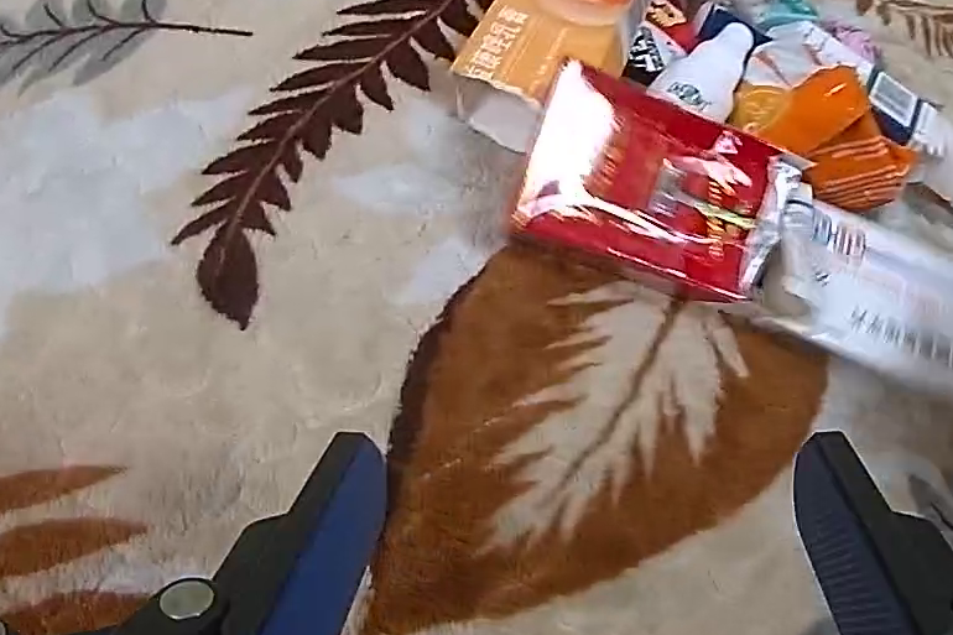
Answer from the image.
Input: To retreat from the red packet located at [639, 185], should a gripper at the image's centre head right or left in the picture?
Output: left
Input: Looking at this photo's reflection in a mirror, which side of the picture is the red packet located at [639, 185] on, right or left?
Output: left
